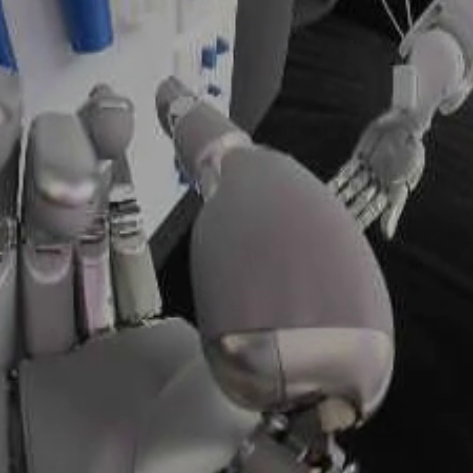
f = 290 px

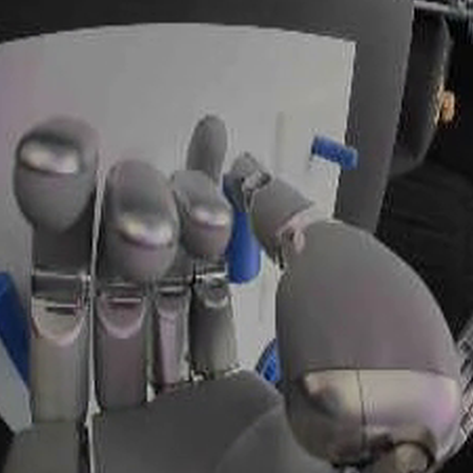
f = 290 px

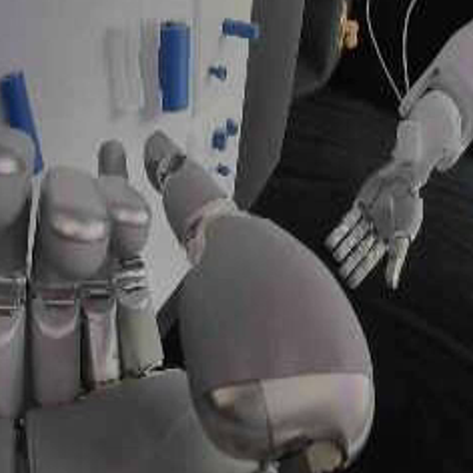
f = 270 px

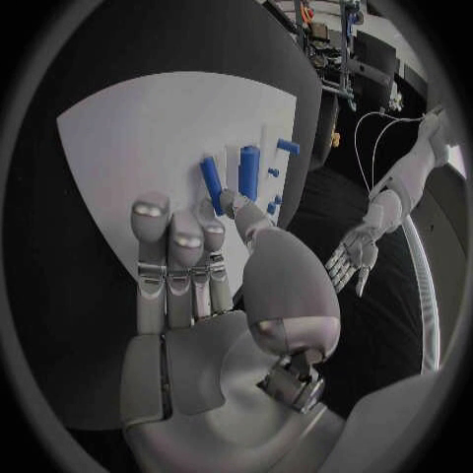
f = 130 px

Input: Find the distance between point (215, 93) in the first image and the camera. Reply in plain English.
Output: Its depth is about 38.4 cm.
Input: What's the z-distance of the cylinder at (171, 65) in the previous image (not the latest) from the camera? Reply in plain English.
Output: I'd estimate 19.8 cm.
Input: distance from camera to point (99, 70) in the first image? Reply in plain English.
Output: Close to 19.5 cm.
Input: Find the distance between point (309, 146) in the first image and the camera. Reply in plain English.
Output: Its depth is about 153.3 cm.
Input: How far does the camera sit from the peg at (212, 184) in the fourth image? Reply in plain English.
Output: It's roughly 12.7 cm from the lens.
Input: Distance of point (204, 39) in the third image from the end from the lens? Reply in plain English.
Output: 14.1 cm.
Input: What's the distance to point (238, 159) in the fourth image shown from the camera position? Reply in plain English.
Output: 17.1 cm.
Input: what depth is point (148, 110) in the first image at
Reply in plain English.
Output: Close to 27.5 cm.
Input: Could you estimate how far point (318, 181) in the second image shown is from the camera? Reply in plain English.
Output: Its depth is about 29.9 cm.
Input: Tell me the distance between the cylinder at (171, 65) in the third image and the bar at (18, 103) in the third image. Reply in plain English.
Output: Close to 12.7 cm.
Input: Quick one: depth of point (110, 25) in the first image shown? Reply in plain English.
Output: Roughly 15.2 cm.
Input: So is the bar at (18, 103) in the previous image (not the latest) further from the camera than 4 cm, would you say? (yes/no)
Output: yes
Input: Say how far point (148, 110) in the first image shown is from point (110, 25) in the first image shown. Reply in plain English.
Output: approx 12.3 cm
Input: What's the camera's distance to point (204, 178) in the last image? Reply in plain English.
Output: It's roughly 12.5 cm from the lens.
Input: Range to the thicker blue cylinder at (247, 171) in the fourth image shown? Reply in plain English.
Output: 15.5 cm.
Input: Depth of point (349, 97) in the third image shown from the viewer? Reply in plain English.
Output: 328.0 cm or so.
